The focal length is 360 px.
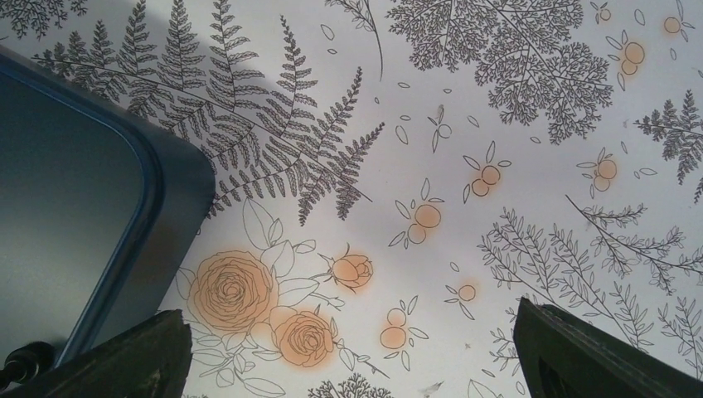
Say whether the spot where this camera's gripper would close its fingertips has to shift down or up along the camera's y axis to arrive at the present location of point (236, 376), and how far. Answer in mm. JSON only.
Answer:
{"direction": "down", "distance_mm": 49}

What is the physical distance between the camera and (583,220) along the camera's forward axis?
0.584ft

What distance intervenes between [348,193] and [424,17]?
92 mm

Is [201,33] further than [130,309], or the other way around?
[201,33]

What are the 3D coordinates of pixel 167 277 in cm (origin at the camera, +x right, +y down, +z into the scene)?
(-8.1, 3.3, 15.4)

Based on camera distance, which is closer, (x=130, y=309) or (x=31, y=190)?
(x=130, y=309)

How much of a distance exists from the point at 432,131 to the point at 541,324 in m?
0.105

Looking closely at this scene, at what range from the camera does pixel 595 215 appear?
0.585ft

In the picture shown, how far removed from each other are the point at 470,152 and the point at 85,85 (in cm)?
18.1

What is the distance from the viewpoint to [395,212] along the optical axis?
0.562ft

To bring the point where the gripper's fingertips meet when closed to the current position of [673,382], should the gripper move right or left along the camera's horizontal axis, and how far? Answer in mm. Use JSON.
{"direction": "right", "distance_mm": 49}

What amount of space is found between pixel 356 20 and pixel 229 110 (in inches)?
2.88

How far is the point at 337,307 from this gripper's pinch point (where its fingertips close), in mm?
78

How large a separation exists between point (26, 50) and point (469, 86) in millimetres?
203

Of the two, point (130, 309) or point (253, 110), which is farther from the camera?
point (253, 110)

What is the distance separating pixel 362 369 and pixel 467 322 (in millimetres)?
57

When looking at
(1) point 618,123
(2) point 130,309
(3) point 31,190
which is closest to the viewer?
(2) point 130,309

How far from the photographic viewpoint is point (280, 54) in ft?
0.542

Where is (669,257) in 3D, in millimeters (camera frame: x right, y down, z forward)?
(163, 28, 182)

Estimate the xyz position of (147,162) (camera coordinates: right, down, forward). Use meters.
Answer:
(-0.063, -0.012, 0.107)

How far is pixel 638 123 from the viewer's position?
0.178m

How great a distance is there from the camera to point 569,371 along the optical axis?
3.04 inches

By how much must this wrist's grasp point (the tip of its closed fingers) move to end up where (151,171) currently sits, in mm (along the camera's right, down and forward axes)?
(-64, -43, 13)

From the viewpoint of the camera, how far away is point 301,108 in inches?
6.56

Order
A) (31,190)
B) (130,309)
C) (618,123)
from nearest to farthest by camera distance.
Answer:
1. (130,309)
2. (31,190)
3. (618,123)

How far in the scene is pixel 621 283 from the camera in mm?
181

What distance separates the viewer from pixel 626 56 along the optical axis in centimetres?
17.7
